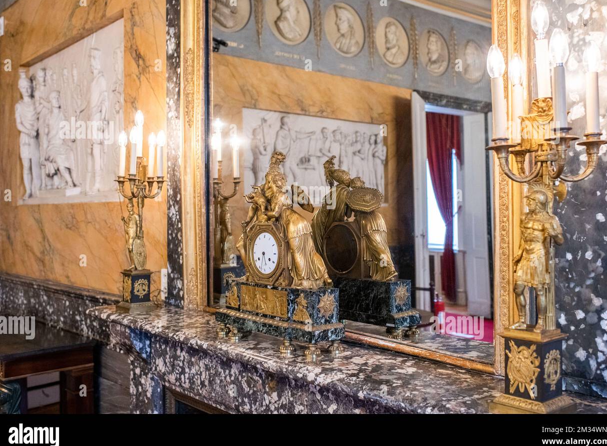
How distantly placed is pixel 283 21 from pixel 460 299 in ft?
6.12

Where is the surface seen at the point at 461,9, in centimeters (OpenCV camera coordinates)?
(65, -89, 238)

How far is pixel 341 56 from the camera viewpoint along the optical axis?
116 inches

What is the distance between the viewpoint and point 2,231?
7.30m

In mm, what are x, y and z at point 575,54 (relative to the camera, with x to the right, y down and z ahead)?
(954, -589, 2007)

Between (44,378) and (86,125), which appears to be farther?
(44,378)

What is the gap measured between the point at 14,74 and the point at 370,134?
19.0 feet

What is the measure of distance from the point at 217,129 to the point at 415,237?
5.60 feet

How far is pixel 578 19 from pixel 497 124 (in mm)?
556

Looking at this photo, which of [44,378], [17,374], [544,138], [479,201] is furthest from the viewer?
[44,378]

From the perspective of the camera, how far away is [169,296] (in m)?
4.15

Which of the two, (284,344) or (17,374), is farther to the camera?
(17,374)

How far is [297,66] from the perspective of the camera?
3.18 meters

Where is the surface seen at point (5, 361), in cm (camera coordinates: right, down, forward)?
(-238, 111, 464)

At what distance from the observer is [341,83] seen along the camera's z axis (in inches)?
116

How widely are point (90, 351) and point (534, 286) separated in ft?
14.1

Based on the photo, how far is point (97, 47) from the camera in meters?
5.26

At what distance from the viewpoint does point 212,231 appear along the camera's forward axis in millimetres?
3850

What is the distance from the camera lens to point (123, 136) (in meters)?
3.87

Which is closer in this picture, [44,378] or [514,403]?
[514,403]

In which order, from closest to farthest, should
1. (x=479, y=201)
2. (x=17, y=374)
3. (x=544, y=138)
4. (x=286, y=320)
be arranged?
(x=544, y=138) < (x=479, y=201) < (x=286, y=320) < (x=17, y=374)

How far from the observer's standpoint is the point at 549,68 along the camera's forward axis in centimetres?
192

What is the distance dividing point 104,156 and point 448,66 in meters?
3.66
